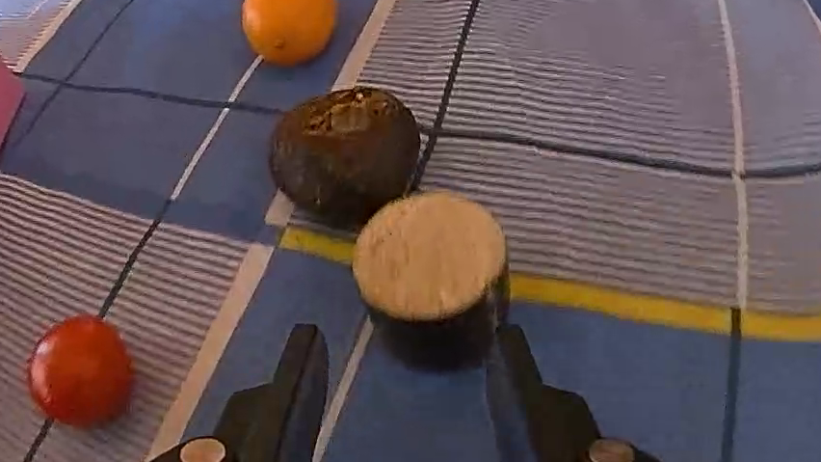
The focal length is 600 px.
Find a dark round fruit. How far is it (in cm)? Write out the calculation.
Position in the image: (346, 150)
Opposite edges: (286, 196), (407, 108)
Apparent size = sqrt((407 - 286)**2 + (196 - 108)**2) = 150 px
Physical size ~ 4.2 cm
Distance from the camera = focal length * physical size / apparent size = 600 * 4.2 / 150 = 16.8 cm
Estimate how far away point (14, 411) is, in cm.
14.1
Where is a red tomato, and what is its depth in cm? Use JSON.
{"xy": [78, 368], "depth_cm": 12.9}
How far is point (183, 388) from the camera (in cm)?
14.3
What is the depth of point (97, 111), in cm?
22.1
